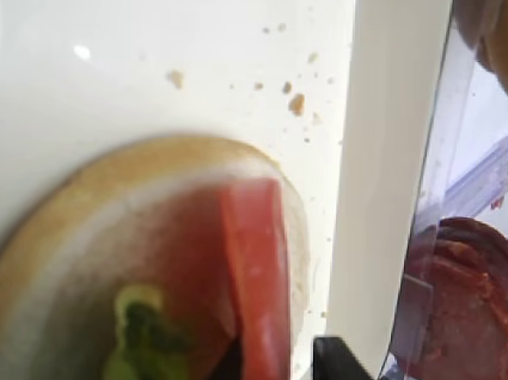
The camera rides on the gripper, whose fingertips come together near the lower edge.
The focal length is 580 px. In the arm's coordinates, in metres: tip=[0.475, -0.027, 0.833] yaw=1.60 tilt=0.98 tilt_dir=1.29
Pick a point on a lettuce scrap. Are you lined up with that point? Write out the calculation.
Lettuce scrap: pixel (147, 367)
Where the gripper would land if it went straight down: (154, 306)
Offset right in the image ≈ -0.018 m
Offset up in the image ≈ 0.006 m (as if seen from straight overhead; perspective puts the point's pixel below the landing spot)
Image right, in the arm's axes = (cos(yaw), sin(yaw)) = (cos(1.60), sin(1.60)) = (-0.029, 1.000)
Image up, in the arm's axes = (-sin(yaw), cos(yaw)) = (-1.000, -0.029)
Move = offset right · image right + offset up · image up = -0.018 · (-0.029, 1.000) + 0.006 · (-1.000, -0.029) = (-0.005, -0.018) m
New position = tip + move = (0.475, -0.027) + (-0.005, -0.018) = (0.470, -0.045) m
Length of the move = √((-0.005)² + (-0.018)²) = 0.019 m
Lined up (within 0.02 m)? 0.019 < 0.02, so yes
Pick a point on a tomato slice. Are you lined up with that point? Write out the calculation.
Tomato slice: pixel (257, 308)
Where the gripper would land if it went straight down: (154, 306)
Offset right in the image ≈ -0.011 m (as if seen from straight overhead; perspective puts the point's pixel right of the landing spot)
Offset up in the image ≈ 0.028 m
Image right, in the arm's axes = (cos(yaw), sin(yaw)) = (cos(1.60), sin(1.60)) = (-0.029, 1.000)
Image up, in the arm's axes = (-sin(yaw), cos(yaw)) = (-1.000, -0.029)
Move = offset right · image right + offset up · image up = -0.011 · (-0.029, 1.000) + 0.028 · (-1.000, -0.029) = (-0.028, -0.012) m
New position = tip + move = (0.475, -0.027) + (-0.028, -0.012) = (0.447, -0.039) m
Length of the move = √((-0.028)² + (-0.012)²) = 0.030 m
Lined up (within 0.02 m)? 0.030 ≥ 0.02, so no
